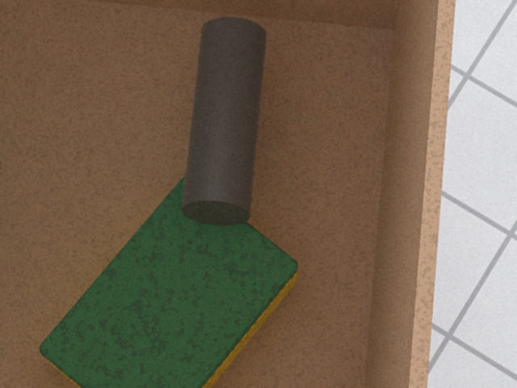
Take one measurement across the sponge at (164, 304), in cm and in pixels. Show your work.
Real size: about 6.3 cm
Edges: (112, 260), (231, 361)
Size in pixels = sqrt((231 - 112)^2 + (361 - 260)^2) = 156 px
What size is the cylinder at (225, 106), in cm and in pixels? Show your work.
Real size: about 8.6 cm
Edges: (214, 225), (235, 17)
Size in pixels = sqrt((235 - 214)^2 + (225 - 17)^2) = 209 px
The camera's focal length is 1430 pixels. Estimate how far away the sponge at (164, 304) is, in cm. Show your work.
Depth = focal length * real size / size in pixels = 1430 * 6.3 / 156 = 57.8 cm
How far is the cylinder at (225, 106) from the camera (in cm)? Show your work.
Depth = focal length * real size / size in pixels = 1430 * 8.6 / 209 = 58.8 cm
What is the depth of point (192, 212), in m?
0.571
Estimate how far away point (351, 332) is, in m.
0.601
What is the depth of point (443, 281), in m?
0.610
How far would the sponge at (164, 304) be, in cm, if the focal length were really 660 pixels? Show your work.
Depth = focal length * real size / size in pixels = 660 * 6.3 / 156 = 26.7 cm
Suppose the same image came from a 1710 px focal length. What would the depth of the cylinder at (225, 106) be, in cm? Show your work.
Depth = focal length * real size / size in pixels = 1710 * 8.6 / 209 = 70.4 cm
